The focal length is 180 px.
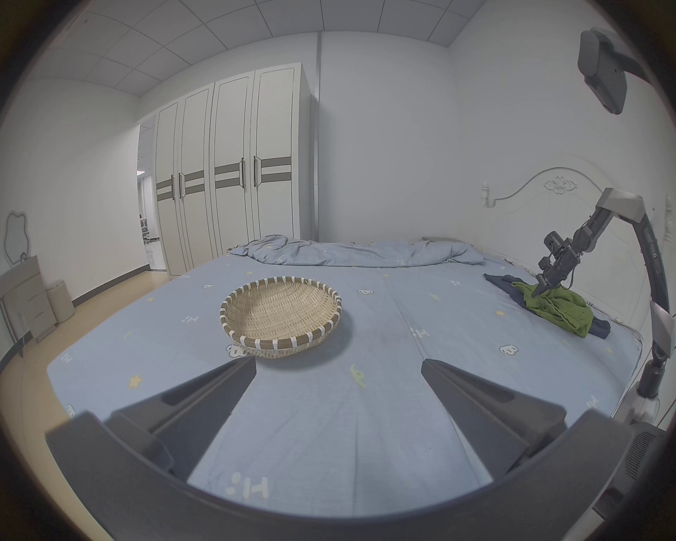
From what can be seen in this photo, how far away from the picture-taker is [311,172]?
167.4 centimetres

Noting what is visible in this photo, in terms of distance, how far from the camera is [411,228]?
1847 millimetres

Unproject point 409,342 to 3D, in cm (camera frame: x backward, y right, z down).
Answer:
(-37.4, 15.7, 16.0)

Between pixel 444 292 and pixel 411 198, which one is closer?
pixel 444 292

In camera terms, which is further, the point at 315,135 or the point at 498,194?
the point at 315,135

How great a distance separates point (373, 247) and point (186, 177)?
171.6cm

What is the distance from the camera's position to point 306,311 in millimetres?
480

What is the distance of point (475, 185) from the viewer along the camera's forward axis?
1.35 meters

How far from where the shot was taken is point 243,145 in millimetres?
1153

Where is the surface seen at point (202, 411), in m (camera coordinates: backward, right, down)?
(-0.047, -0.050, 0.052)

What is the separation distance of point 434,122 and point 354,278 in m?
1.98

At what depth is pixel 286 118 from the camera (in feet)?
3.56

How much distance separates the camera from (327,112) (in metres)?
1.48

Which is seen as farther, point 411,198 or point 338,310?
point 411,198

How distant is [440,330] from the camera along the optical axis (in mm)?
409

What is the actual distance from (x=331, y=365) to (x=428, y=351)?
20.5cm

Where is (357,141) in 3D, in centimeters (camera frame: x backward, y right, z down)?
(-157.7, 18.4, -128.6)

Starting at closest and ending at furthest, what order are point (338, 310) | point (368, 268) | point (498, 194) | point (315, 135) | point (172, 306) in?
point (338, 310), point (172, 306), point (368, 268), point (498, 194), point (315, 135)

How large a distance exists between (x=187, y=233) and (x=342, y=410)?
194.3cm

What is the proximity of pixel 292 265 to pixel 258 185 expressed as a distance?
2.750 feet

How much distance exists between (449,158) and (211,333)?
235.0cm

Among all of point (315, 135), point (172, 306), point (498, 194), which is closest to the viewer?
point (172, 306)

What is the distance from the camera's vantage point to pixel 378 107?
143.7cm
